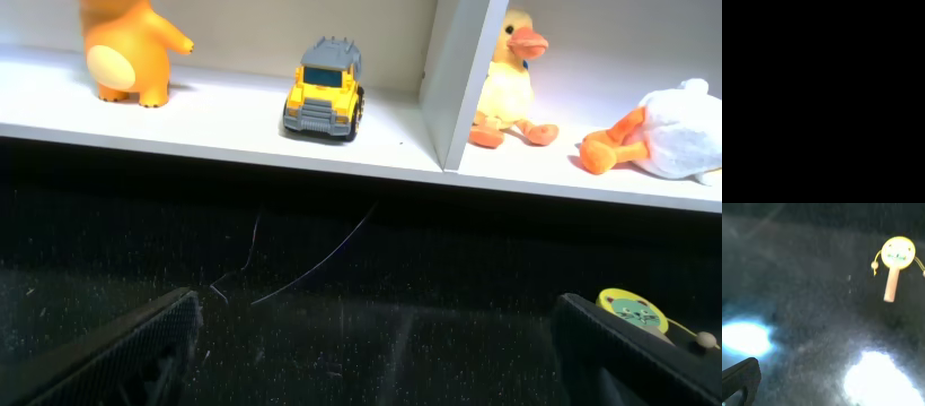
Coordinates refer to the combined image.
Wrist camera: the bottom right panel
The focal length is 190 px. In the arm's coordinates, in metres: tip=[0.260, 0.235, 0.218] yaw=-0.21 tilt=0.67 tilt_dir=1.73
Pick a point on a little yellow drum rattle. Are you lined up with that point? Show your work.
Little yellow drum rattle: at (895, 262)
Where the gripper would land if it went straight down: (884, 341)
Offset right in the image ≈ 0.019 m
Offset up in the image ≈ 0.129 m
Image right, in the arm's axes = (cos(yaw), sin(yaw)) = (cos(-0.21), sin(-0.21)) = (0.978, -0.208)
Image up, in the arm's axes = (-sin(yaw), cos(yaw)) = (0.208, 0.978)
Move = offset right * image right + offset up * image up = 0.019 * (0.978, -0.208) + 0.129 * (0.208, 0.978) = (0.045, 0.122) m
Goal = tip + move = (0.260, 0.235) + (0.045, 0.122) = (0.305, 0.357) m
Distance to move = sqrt(0.045^2 + 0.122^2) = 0.130 m
Lined up (within 0.02 m)? 0.130 >= 0.02, so no
